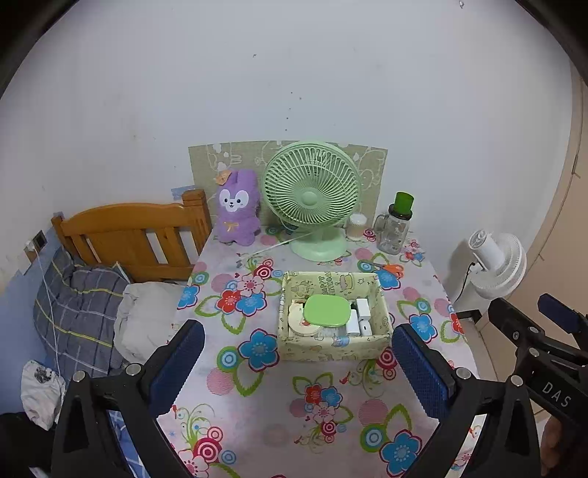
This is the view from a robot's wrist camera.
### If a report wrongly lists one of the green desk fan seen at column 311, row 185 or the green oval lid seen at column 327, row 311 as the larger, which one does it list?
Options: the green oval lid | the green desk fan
the green oval lid

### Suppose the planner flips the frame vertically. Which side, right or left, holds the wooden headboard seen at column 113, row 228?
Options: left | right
left

